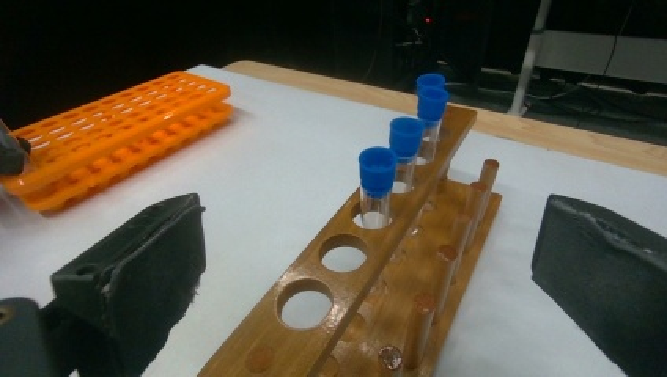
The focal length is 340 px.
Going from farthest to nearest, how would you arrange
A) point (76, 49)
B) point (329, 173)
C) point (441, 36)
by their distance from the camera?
point (441, 36) > point (76, 49) > point (329, 173)

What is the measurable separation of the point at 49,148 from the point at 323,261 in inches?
11.85

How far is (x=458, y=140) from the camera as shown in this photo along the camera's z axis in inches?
8.92

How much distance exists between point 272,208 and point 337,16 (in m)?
1.432

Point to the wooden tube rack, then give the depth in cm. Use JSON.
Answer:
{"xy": [370, 267], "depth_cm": 15.1}

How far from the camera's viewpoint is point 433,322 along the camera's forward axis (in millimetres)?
198

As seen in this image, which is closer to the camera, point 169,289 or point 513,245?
point 169,289

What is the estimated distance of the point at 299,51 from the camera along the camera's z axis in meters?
1.665

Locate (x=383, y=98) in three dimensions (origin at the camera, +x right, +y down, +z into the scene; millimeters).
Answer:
(77, -138, 524)

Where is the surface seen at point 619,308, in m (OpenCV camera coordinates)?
(0.055, 0.023, 0.066)

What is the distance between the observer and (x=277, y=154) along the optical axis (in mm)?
385

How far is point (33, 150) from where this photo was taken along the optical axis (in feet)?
1.110

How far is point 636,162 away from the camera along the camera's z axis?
356 millimetres

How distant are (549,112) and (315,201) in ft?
5.681

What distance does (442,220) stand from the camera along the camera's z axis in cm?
26.5

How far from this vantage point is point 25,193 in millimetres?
307

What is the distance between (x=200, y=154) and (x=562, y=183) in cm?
37.6

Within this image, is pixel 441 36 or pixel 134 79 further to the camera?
pixel 441 36
